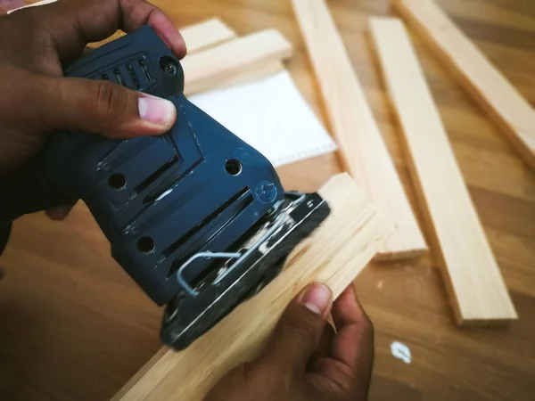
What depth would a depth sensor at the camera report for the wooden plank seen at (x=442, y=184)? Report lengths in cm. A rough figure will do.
About 69 cm

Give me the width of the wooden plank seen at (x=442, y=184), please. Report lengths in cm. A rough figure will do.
About 4 cm

